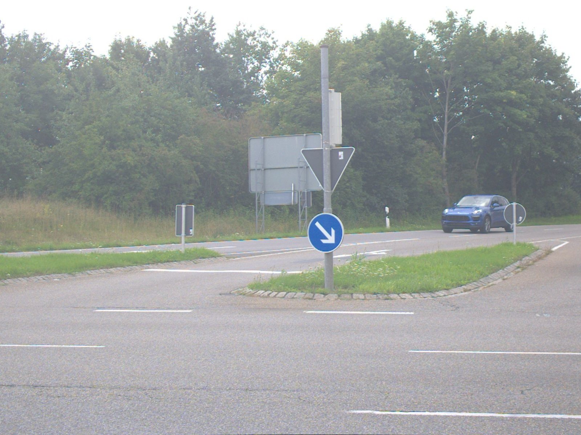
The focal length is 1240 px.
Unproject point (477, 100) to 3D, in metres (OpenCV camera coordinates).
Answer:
(10.87, -6.77, 72.06)

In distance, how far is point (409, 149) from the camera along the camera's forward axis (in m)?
63.2

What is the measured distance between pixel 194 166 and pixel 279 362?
3782 cm

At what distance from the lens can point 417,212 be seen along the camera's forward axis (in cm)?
6219

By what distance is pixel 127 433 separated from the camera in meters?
8.01

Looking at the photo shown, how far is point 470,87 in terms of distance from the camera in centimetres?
7124

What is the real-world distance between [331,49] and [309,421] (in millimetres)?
49571

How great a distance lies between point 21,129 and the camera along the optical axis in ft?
185

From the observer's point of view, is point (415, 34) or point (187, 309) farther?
point (415, 34)

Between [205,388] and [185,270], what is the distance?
649 inches

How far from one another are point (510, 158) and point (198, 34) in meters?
20.0

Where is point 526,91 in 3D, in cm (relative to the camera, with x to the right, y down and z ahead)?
(1278, -679, 6713)

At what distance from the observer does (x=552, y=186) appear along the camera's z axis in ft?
260

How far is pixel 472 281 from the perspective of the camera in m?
20.7

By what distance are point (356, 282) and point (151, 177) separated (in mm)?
29914

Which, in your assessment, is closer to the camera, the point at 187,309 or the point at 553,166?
the point at 187,309

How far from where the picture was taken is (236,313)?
16321 millimetres

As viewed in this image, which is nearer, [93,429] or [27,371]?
[93,429]

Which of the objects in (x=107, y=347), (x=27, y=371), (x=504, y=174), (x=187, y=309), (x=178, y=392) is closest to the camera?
(x=178, y=392)

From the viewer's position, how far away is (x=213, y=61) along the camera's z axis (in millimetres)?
66888

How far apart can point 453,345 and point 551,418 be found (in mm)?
4290

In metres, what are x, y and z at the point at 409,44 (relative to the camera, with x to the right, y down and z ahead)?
(6.84, -9.87, 71.35)

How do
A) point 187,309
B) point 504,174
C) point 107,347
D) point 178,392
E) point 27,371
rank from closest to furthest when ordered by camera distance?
point 178,392 < point 27,371 < point 107,347 < point 187,309 < point 504,174
